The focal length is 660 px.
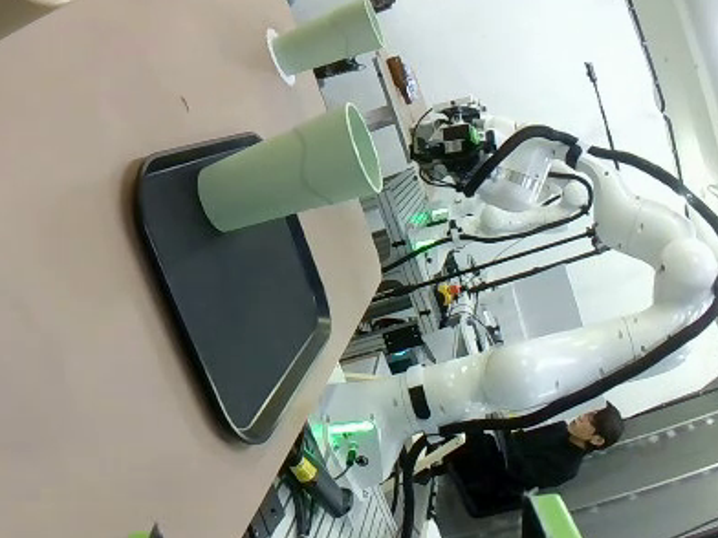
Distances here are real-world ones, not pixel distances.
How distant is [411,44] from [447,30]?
0.208m

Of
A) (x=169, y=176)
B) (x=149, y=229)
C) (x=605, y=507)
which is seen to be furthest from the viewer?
(x=605, y=507)

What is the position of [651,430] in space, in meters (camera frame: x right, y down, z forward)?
(1.784, 0.981, 3.705)

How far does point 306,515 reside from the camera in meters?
0.910

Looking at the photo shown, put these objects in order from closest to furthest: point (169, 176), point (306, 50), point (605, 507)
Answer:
point (169, 176) → point (306, 50) → point (605, 507)

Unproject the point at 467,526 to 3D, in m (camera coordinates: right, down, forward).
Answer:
(0.556, 1.304, 3.173)

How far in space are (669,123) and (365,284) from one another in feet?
10.261

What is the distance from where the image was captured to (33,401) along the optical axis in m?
0.327

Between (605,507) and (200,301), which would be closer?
(200,301)

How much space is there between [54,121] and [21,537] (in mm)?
272

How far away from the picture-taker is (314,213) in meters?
0.971

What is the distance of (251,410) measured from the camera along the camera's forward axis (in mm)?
575

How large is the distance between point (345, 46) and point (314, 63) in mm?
69

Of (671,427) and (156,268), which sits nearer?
(156,268)

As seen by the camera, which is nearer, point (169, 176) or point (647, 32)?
point (169, 176)

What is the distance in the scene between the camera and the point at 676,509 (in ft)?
10.392

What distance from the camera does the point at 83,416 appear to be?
0.363 metres

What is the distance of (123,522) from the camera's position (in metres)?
0.364

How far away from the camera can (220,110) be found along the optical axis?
0.729 meters

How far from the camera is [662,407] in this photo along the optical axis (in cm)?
377.2

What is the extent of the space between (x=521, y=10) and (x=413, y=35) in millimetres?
593

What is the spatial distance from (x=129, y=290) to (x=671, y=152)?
3.688 m

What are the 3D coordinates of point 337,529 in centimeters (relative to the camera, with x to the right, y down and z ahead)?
(-3.3, 41.4, 99.8)
